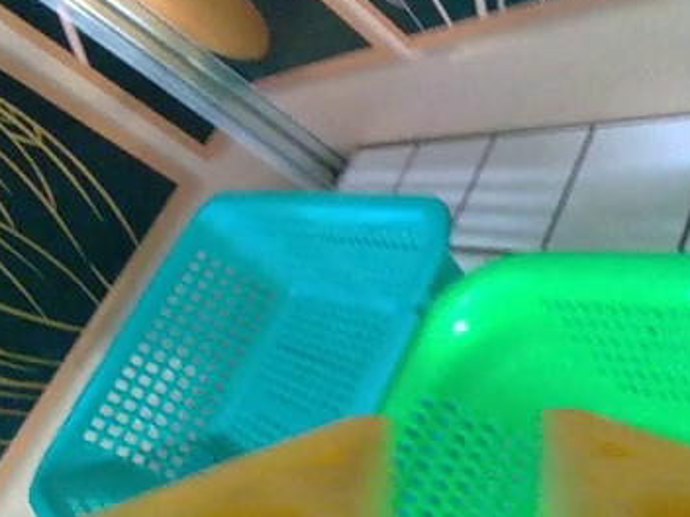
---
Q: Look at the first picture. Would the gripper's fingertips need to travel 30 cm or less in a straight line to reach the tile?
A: No
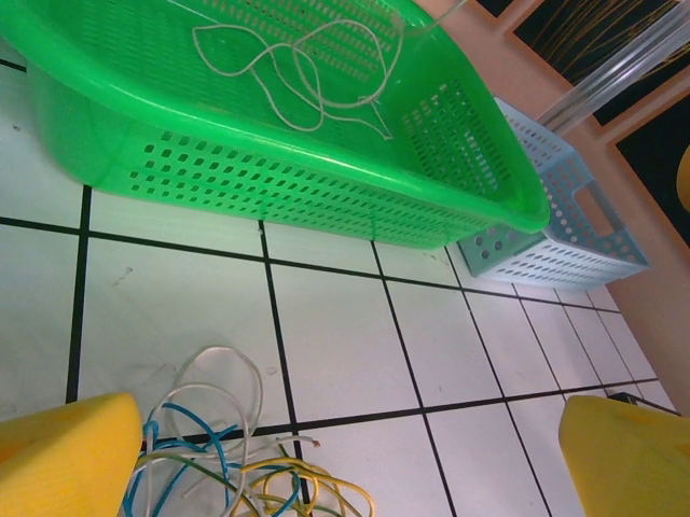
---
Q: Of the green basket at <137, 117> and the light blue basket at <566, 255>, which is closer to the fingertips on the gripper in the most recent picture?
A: The green basket
